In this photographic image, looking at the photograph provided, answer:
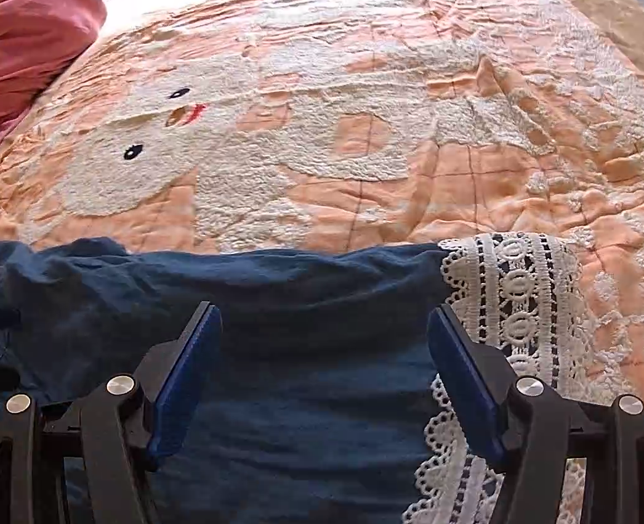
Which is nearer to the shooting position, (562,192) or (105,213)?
(562,192)

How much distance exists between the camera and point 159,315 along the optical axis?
0.572 ft

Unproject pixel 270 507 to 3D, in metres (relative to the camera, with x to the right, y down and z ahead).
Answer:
(-0.022, 0.108, 0.139)

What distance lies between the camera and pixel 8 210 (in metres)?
0.367

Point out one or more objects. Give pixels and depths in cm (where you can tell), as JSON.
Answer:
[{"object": "bed", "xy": [451, 105], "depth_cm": 28.0}, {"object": "pants", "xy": [279, 302], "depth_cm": 17.1}, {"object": "white lace hem", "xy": [513, 296]}]

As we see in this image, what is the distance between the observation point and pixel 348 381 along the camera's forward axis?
159 mm

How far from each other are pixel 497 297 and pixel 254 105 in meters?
0.289

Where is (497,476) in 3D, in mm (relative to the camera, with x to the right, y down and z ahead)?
(66, 85, 117)

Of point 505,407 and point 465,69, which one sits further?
point 465,69

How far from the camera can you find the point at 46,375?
184mm

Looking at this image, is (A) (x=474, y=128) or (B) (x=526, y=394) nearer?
(B) (x=526, y=394)

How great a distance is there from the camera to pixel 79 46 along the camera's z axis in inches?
29.28

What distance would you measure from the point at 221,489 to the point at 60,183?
15.39 inches

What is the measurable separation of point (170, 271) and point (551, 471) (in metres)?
0.179

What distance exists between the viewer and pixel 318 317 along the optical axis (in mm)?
169

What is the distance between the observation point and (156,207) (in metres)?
0.290

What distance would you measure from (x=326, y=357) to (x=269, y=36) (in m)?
0.460

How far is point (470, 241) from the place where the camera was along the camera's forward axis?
0.169m
